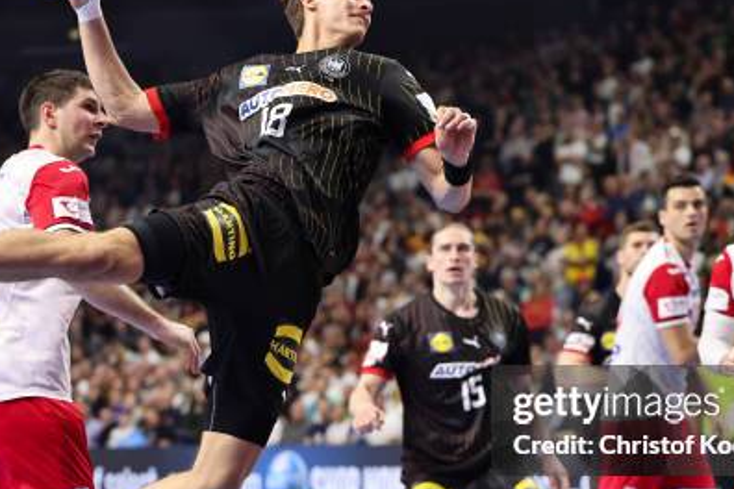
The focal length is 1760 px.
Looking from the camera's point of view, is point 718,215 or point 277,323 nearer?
point 277,323

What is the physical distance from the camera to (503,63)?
99.0ft

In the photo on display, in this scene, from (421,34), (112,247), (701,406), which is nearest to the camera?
(112,247)

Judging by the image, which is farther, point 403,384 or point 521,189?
point 521,189

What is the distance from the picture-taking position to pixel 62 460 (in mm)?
6920

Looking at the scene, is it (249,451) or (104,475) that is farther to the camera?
(104,475)

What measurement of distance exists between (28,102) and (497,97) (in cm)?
2172

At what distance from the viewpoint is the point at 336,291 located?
80.1 ft

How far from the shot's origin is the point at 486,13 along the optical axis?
31.9m

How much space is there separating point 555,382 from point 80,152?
14.9 feet

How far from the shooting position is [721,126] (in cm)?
2287

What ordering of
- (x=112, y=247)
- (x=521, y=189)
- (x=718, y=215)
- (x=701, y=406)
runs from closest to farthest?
(x=112, y=247) < (x=701, y=406) < (x=718, y=215) < (x=521, y=189)

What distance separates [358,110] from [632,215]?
1612cm

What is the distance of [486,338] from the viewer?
30.9 feet

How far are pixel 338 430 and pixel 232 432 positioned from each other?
14.5 metres

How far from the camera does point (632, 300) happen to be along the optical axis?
9.75 metres

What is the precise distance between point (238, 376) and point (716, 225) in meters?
14.8

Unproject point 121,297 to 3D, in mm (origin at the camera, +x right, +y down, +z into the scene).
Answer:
(-932, 201, 6705)

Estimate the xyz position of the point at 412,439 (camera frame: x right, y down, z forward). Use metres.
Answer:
(0.24, 1.03, 9.30)

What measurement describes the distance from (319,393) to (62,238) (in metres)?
15.8

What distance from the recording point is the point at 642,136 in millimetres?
24022

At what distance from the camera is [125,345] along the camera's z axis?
85.2ft

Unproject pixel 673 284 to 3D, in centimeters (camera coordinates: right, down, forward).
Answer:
(162, 21, 929)
